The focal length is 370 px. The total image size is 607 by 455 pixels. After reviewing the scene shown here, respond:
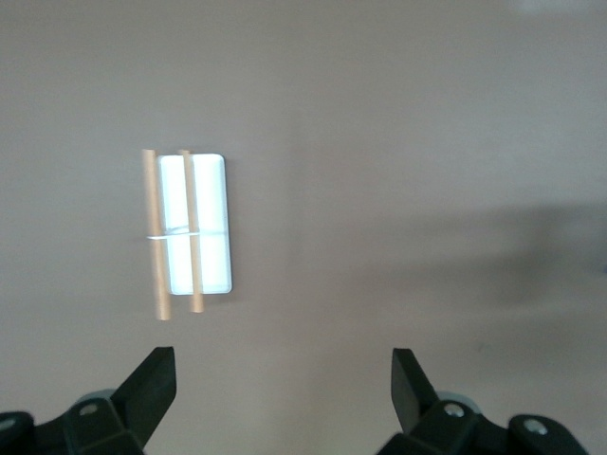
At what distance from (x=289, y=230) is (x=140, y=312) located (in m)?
0.30

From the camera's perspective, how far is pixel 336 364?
2.159 ft

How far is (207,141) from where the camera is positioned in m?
0.62

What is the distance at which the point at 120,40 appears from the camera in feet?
1.96

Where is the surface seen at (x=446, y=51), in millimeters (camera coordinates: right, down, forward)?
(233, -301, 609)

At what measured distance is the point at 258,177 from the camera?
62.4 cm

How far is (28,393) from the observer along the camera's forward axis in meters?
0.65

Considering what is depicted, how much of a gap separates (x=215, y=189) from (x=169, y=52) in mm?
238

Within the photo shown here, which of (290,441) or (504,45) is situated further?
(290,441)

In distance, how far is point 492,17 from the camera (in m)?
0.60

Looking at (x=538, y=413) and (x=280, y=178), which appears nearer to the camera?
(x=280, y=178)

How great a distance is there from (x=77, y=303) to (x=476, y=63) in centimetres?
80.0

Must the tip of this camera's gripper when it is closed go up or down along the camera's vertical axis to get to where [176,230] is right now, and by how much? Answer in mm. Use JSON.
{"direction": "up", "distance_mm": 63}

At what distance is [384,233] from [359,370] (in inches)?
9.85

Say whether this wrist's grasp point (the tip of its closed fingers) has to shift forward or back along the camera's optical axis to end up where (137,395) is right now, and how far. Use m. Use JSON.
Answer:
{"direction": "back", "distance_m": 0.047}

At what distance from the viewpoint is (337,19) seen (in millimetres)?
601

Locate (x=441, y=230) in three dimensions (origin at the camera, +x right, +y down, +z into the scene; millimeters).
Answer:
(235, -1, 638)

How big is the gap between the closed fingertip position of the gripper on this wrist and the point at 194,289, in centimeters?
40.5

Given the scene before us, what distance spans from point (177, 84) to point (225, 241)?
27.2 centimetres

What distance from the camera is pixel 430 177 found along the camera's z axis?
24.75 inches

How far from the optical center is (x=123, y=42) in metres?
0.60

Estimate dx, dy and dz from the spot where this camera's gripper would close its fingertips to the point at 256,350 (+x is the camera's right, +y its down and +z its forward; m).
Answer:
(-0.078, 0.149, 0.489)

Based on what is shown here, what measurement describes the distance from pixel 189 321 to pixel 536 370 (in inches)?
24.95

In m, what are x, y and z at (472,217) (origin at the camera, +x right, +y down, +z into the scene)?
(0.289, -0.024, 0.636)

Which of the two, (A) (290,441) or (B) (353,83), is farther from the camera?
(A) (290,441)
